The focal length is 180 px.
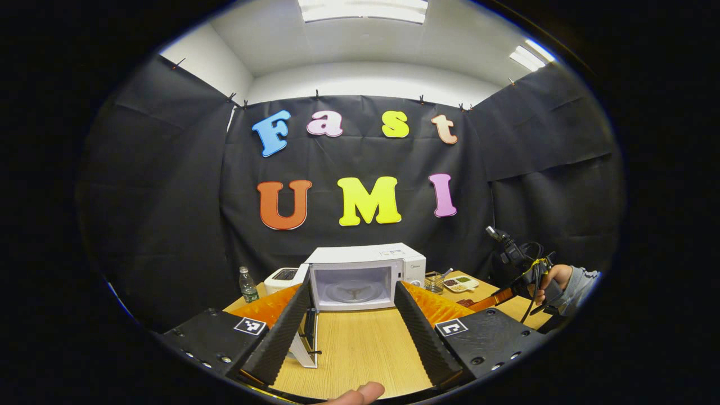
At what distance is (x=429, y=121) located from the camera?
1054 millimetres

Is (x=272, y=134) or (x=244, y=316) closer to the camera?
(x=244, y=316)

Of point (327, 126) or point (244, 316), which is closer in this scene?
point (244, 316)

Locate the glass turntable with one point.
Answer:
[351, 291]

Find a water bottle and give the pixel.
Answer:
(246, 284)

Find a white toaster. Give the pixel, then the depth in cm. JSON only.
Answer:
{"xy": [284, 275], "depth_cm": 58.5}

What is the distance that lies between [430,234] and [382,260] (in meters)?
0.523

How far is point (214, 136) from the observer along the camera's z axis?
2.404 ft

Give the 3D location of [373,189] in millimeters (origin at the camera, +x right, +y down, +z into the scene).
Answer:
(93, -102, 982)

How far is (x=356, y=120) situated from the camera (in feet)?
3.415

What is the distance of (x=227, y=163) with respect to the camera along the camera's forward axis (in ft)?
2.731

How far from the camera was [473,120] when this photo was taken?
104.1cm

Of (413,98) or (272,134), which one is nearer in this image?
(272,134)

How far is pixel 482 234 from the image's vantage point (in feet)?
3.110

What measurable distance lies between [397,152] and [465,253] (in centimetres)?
83.1

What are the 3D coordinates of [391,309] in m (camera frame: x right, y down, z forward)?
(0.126, 0.436, 0.552)

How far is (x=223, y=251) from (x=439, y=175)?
1.333 metres

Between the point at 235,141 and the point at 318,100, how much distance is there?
25.18 inches

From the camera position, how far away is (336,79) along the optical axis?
109.5 cm

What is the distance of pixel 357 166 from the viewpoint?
3.276 feet
